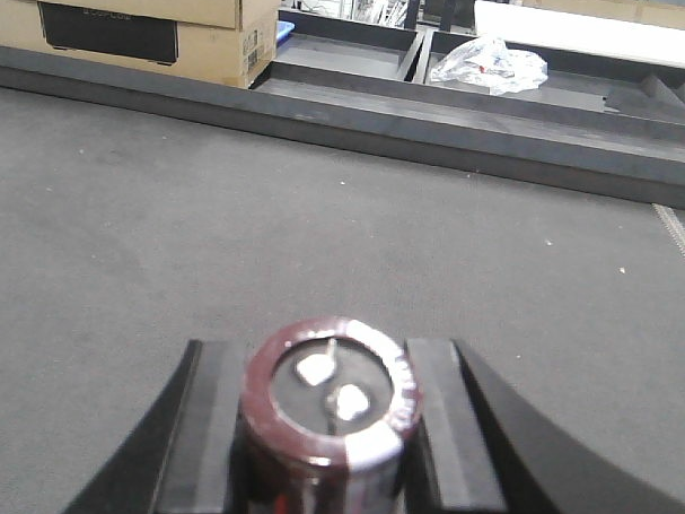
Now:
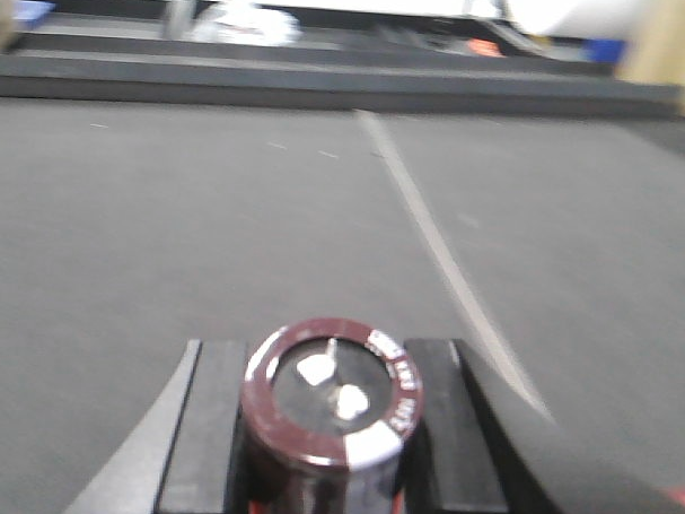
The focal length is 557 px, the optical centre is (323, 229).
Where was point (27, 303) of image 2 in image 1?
[43, 333]
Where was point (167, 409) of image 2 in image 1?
on the gripper
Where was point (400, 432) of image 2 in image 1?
moved
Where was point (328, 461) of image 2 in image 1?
moved
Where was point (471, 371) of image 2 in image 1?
on the gripper
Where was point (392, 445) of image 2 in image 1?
moved
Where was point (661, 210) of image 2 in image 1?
out of view
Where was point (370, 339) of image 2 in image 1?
moved
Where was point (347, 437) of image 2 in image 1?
moved
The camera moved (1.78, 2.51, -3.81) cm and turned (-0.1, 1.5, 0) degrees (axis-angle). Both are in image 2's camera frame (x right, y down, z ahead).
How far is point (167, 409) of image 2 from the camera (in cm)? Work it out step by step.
Match in image 1: it moves with the camera, so can't triangulate
Depth by eye ≈ 9.4 cm
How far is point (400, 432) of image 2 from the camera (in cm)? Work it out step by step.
Match in image 1: it moved, so can't triangulate
Depth by eye ≈ 9.0 cm
